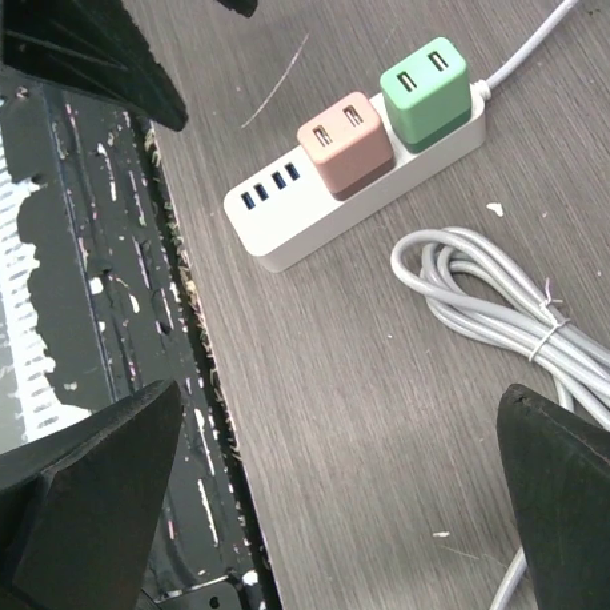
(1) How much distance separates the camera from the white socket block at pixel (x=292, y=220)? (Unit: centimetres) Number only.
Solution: 33.0
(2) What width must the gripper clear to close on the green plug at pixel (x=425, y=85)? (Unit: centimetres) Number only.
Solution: 4.3
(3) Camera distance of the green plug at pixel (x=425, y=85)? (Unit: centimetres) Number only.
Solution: 27.7
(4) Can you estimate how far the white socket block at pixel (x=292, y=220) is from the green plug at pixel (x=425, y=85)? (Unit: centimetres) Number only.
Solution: 10.3
